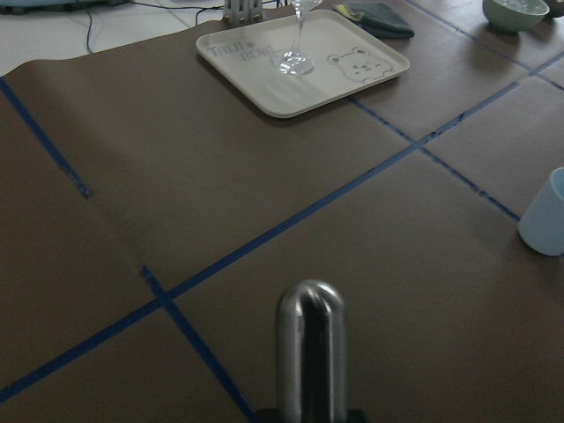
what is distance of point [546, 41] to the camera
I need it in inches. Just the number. 30
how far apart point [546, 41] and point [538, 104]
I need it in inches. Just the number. 9
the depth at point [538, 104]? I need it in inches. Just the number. 24
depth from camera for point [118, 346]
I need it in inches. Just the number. 13
